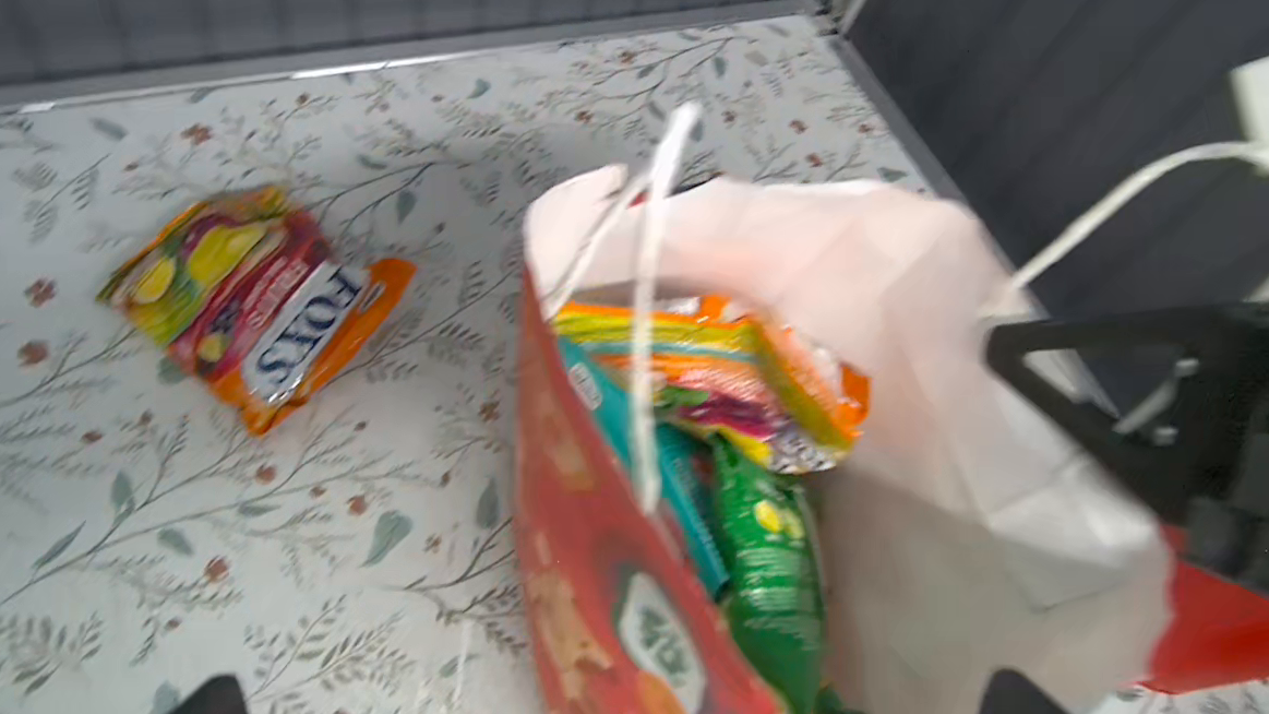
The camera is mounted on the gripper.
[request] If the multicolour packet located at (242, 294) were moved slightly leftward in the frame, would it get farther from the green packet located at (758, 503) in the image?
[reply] yes
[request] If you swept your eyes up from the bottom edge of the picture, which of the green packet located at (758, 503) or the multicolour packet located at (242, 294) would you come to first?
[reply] the green packet
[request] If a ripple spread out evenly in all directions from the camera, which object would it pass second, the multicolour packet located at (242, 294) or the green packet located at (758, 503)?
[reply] the multicolour packet
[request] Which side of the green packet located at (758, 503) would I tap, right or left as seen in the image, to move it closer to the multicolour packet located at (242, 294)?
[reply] right
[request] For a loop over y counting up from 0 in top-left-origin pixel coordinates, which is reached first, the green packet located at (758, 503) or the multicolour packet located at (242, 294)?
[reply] the multicolour packet
